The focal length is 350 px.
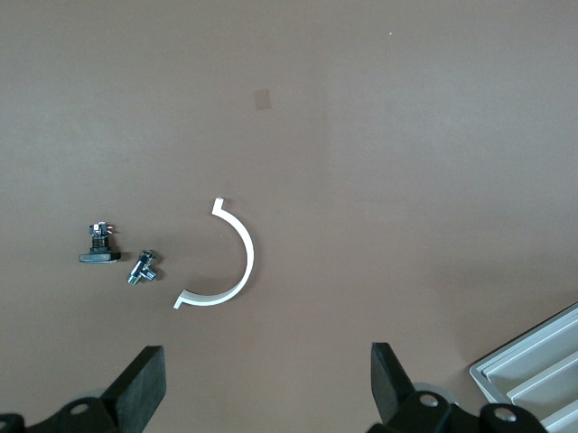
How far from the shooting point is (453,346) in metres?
0.59

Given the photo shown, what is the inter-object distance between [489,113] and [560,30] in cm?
15.0

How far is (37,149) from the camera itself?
55.0 cm

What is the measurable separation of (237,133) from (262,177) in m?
0.08

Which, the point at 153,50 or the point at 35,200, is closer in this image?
the point at 153,50

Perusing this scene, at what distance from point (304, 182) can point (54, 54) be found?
0.43 metres

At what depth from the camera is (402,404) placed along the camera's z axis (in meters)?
0.11

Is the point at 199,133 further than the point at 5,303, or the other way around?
the point at 5,303

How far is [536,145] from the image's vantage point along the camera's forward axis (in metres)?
0.54

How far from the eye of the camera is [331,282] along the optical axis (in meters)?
0.58

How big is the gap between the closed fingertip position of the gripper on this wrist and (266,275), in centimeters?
41.3

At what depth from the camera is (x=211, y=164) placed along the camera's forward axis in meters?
0.55

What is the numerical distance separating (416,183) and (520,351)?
12.80 inches

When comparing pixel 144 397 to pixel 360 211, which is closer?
pixel 144 397

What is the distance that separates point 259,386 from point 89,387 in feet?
0.98

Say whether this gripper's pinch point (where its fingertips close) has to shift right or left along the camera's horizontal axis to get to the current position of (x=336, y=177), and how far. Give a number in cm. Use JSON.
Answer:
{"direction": "right", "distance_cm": 8.0}

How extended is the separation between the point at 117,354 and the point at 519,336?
2.247ft

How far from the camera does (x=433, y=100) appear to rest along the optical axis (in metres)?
0.53

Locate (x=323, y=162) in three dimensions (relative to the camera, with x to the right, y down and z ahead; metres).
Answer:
(0.050, -0.090, 0.547)

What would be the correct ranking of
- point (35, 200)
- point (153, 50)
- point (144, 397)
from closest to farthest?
point (144, 397) < point (153, 50) < point (35, 200)

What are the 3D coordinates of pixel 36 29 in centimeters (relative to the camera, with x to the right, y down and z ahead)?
(-38.4, -28.8, 52.3)

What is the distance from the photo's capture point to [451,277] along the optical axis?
572 millimetres

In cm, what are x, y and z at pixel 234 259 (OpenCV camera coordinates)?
(-9.4, 6.4, 57.2)

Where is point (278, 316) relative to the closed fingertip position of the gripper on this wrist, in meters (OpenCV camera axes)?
(-0.012, 0.098, 0.421)

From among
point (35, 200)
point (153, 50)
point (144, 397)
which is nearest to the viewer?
point (144, 397)

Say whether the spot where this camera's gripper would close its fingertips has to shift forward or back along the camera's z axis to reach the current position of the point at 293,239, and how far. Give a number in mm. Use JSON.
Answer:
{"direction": "forward", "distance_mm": 402}

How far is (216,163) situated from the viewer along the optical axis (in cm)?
54.9
